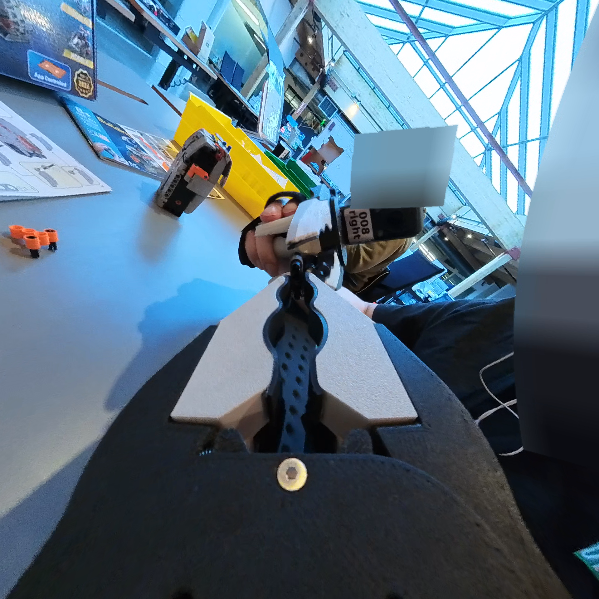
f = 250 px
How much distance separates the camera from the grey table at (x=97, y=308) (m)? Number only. 0.198
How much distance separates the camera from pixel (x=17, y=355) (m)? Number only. 0.146
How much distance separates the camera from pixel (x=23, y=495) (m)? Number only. 0.116
